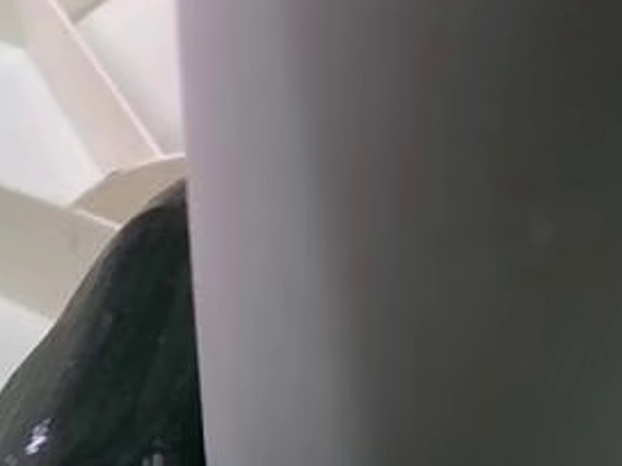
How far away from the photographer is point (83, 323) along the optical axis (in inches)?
2.57

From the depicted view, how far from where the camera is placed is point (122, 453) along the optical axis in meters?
0.059

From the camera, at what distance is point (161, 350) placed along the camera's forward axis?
63 mm

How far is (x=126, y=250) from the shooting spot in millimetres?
69

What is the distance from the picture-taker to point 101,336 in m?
0.064

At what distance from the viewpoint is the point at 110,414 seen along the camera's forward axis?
0.060 m
